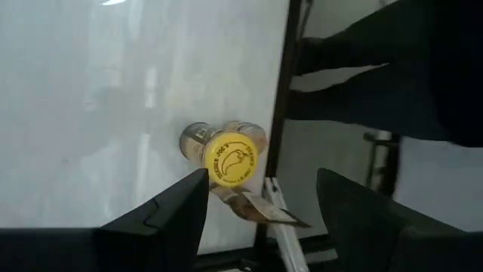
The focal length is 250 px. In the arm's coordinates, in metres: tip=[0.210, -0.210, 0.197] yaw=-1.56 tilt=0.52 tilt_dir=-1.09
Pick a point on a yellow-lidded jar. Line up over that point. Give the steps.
Yellow-lidded jar: at (230, 159)
Going straight down, the gripper lands at: (173, 135)
Offset right in the image ≈ 0.034 m
Offset up in the image ≈ -0.015 m
Image right, in the arm's axes = (cos(yaw), sin(yaw)) = (cos(-1.56), sin(-1.56)) = (0.011, -1.000)
Image up, in the arm's axes = (-sin(yaw), cos(yaw)) = (1.000, 0.011)
Move = offset right × image right + offset up × image up = 0.034 × (0.011, -1.000) + (-0.015) × (1.000, 0.011) = (-0.015, -0.034) m
New position = tip + move = (0.210, -0.210) + (-0.015, -0.034) = (0.195, -0.244) m
Distance to move = √((-0.015)² + (-0.034)²) = 0.037 m
Lined up to begin with (within 0.02 m)? 0.037 ≥ 0.02, so no
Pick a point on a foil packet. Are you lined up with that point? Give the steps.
Foil packet: at (253, 208)
Going straight down, the gripper lands at: (173, 135)
Offset right in the image ≈ 0.060 m
Offset up in the image ≈ -0.069 m
Image right, in the arm's axes = (cos(yaw), sin(yaw)) = (cos(-1.56), sin(-1.56)) = (0.011, -1.000)
Image up, in the arm's axes = (-sin(yaw), cos(yaw)) = (1.000, 0.011)
Move = offset right × image right + offset up × image up = 0.060 × (0.011, -1.000) + (-0.069) × (1.000, 0.011) = (-0.068, -0.061) m
New position = tip + move = (0.210, -0.210) + (-0.068, -0.061) = (0.142, -0.271) m
Distance to move = √((-0.068)² + (-0.061)²) = 0.091 m
Lined up (within 0.02 m)? 0.091 ≥ 0.02, so no
